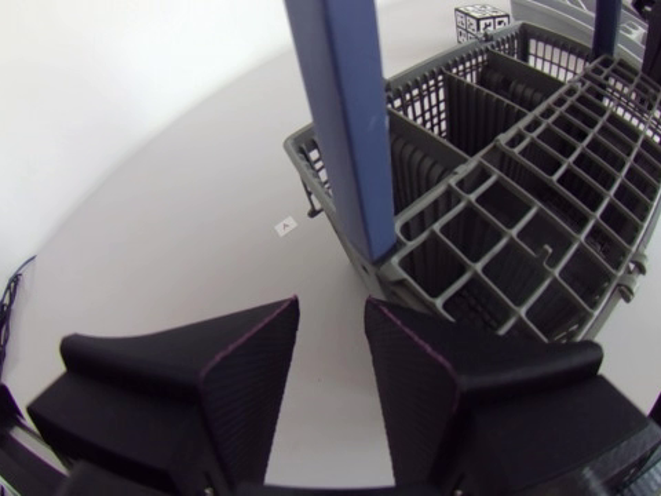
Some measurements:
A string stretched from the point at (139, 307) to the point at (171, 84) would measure 15.8 inches.
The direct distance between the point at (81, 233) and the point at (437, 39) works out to 26.4 inches.
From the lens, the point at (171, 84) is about 17.7 inches away.
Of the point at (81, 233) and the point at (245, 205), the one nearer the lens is the point at (245, 205).
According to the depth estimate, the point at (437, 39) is 15.7 inches from the camera.
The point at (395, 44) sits 16.4 inches from the camera.
